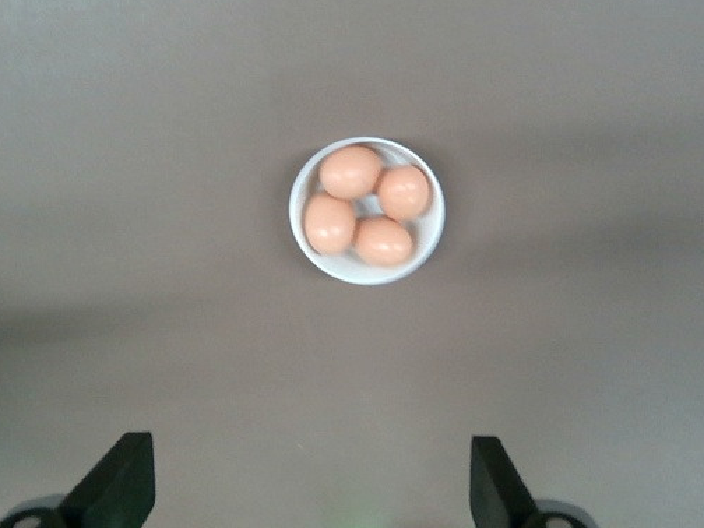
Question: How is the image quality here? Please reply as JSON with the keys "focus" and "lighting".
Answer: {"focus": "slightly soft", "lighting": "dim and diffuse, with soft shadows"}

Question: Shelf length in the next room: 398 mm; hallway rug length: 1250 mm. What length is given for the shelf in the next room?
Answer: 398 mm

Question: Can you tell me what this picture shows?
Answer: It shows a small round white bowl of brown eggs on a plain greyish surface, with two dark gripper fingers at the bottom edge.

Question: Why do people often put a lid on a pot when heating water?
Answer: A lid traps heat and steam, so the water boils sooner.

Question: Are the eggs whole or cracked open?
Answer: They look whole

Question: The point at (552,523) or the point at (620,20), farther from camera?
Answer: The point at (620,20)

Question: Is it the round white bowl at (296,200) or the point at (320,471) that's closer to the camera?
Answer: The round white bowl at (296,200)

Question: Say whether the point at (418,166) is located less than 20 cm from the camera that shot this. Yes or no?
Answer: No

